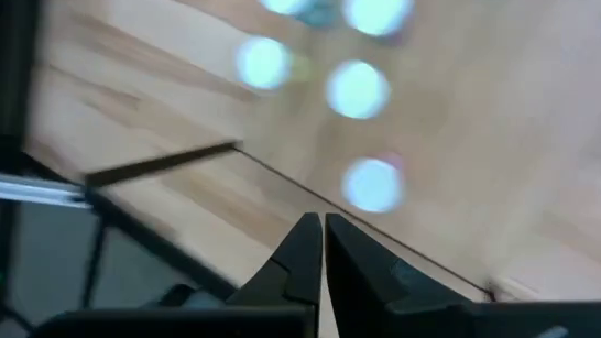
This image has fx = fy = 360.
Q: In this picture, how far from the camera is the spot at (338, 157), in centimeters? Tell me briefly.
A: The spot at (338, 157) has a depth from the camera of 24.9 cm.
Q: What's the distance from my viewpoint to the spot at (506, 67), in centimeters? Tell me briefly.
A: In camera coordinates, the spot at (506, 67) has a depth of 20.5 cm.
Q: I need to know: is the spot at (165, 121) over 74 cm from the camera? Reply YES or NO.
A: NO.
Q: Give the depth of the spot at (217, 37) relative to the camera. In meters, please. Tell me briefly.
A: The spot at (217, 37) has a depth from the camera of 0.313 m.
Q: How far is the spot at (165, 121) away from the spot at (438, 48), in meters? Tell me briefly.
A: As the crow flies, the spot at (165, 121) to the spot at (438, 48) is 0.254 m.
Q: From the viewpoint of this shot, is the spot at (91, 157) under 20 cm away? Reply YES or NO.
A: NO.
